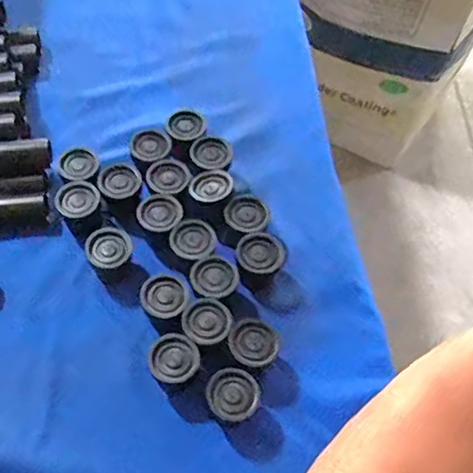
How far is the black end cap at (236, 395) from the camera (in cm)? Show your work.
Edge pixels: (204, 395), (260, 395)
Physical size ~ 3.9 cm
Size in pixels = 260 - 204 = 56 px
Focal length ~ 550 px
Distance from the camera = focal length * physical size / size in pixels = 550 * 3.9 / 56 = 38.3 cm
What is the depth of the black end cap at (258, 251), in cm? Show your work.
Edge pixels: (236, 253), (286, 254)
Physical size ~ 3.9 cm
Size in pixels = sqrt((286 - 236)**2 + (254 - 253)**2) = 50 px
Distance from the camera = focal length * physical size / size in pixels = 550 * 3.9 / 50 = 42.9 cm
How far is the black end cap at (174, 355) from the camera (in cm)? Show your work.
Edge pixels: (148, 358), (200, 358)
Physical size ~ 3.7 cm
Size in pixels = 200 - 148 = 52 px
Distance from the camera = focal length * physical size / size in pixels = 550 * 3.7 / 52 = 39.1 cm
